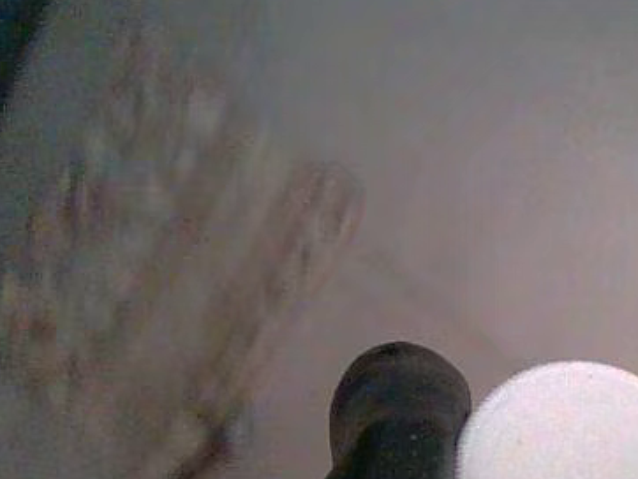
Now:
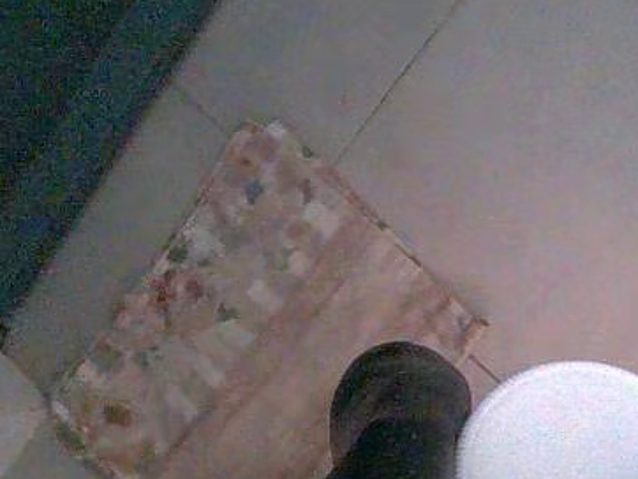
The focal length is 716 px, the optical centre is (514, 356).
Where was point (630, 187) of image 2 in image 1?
[485, 50]
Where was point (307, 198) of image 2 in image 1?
[188, 99]
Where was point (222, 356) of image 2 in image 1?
[129, 261]
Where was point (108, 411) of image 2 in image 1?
[33, 328]
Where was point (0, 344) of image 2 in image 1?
out of view
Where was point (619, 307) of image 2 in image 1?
[485, 171]
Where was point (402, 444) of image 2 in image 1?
on the gripper
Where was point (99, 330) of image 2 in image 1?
[17, 250]
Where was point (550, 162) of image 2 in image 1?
[409, 35]
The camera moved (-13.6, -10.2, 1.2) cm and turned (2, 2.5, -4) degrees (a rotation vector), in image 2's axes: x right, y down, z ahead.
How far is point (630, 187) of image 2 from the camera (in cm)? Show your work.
In image 1: (485, 50)
Lens distortion: small
With the camera's turn undone = (485, 50) rotated by (-2, -2.5, 4) degrees = (475, 76)
Disparity in x = 475 - 630 = -155 px
Pixels from centre = 475 - 514 = -39 px
Depth = (focal length * move right - pixels from centre * move ahead) / disparity = (716 * (-13.6) - (-39) * 1.2) / (-155) = (-9737.6 - (-46.8)) / (-155) = -9690.8 / (-155) = 62.5 cm
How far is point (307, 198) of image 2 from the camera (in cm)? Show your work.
In image 1: (188, 99)
Lens distortion: small
With the camera's turn undone = (188, 99) rotated by (-2, -2.5, 4) degrees = (172, 99)
Disparity in x = 172 - 307 = -135 px
Pixels from centre = 172 - 514 = -342 px
Depth = (focal length * move right - pixels from centre * move ahead) / disparity = (716 * (-13.6) - (-342) * 1.2) / (-135) = (-9737.6 - (-410.4)) / (-135) = -9327.2 / (-135) = 69.1 cm
